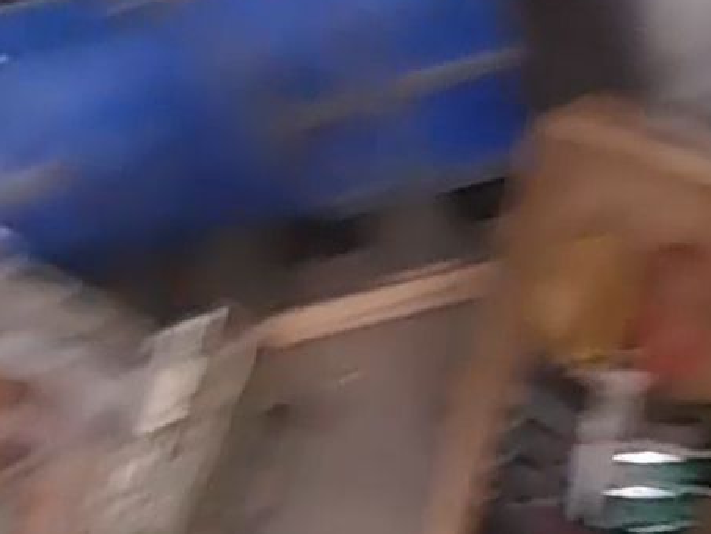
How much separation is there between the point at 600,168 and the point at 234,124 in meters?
0.25

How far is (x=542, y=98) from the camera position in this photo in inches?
35.74

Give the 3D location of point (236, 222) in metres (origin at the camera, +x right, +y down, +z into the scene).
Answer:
(-0.083, -0.033, 0.947)

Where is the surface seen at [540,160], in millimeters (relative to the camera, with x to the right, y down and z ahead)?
(128, -73, 861)

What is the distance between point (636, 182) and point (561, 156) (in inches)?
2.29

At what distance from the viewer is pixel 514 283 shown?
896 mm

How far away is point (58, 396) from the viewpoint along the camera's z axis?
93.7 cm

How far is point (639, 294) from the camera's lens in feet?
2.95

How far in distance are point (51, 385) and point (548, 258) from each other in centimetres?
35.9

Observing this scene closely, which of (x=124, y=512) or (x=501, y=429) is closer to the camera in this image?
(x=124, y=512)

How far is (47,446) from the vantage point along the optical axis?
936mm

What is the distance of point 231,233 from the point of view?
0.96m

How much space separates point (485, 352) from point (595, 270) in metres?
0.10

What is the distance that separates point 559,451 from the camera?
909 millimetres

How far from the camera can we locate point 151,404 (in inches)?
27.12

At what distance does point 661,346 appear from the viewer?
90.1cm

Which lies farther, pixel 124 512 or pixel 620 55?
pixel 620 55

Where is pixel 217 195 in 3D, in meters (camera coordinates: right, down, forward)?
(-0.094, -0.050, 0.919)

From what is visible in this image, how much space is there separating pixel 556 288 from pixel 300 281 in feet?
0.69

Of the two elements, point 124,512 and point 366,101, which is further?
point 366,101

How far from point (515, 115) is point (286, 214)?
18.4cm
